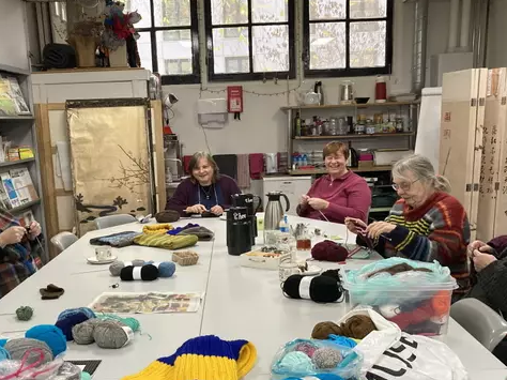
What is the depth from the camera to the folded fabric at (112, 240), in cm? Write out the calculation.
Opposite edges: (90, 243), (140, 233)
True span across the view ≈ 31.2 cm
Span in pixels = √((140 − 90)² + (243 − 233)²) = 51 px
Focal length ≈ 570 px
Depth = focal length × true span / span in pixels = 570 × 31.2 / 51 = 348.7 cm
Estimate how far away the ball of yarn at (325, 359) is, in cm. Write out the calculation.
Opposite edges: (312, 357), (342, 357)
True span across the view ≈ 7.4 cm
Span in pixels = 342 − 312 = 30 px
Depth = focal length × true span / span in pixels = 570 × 7.4 / 30 = 140.6 cm
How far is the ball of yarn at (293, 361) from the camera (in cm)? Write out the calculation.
Opposite edges: (277, 363), (314, 366)
True span across the view ≈ 9.1 cm
Span in pixels = √((314 − 277)² + (366 − 363)²) = 37 px
Depth = focal length × true span / span in pixels = 570 × 9.1 / 37 = 140.2 cm
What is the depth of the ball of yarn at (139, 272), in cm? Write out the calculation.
Opposite edges: (119, 272), (159, 272)
True span across the view ≈ 17.8 cm
Span in pixels = 159 − 119 = 40 px
Depth = focal length × true span / span in pixels = 570 × 17.8 / 40 = 253.7 cm
